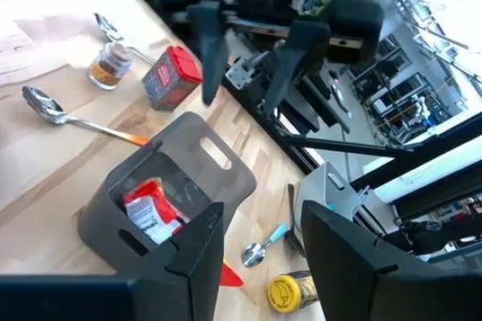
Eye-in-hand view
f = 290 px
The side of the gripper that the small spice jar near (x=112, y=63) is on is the left.
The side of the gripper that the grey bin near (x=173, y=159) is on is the left.
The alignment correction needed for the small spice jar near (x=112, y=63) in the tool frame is 0.176 meters to the left and 0.047 meters up.
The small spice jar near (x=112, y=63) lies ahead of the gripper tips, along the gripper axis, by 0.304 meters.
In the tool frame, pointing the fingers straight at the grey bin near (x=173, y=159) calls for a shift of 0.107 meters to the left and 0.088 meters down.
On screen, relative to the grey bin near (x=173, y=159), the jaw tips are lower.
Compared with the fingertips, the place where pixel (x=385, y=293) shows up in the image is lower.
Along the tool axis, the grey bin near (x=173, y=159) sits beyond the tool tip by 0.307 meters.
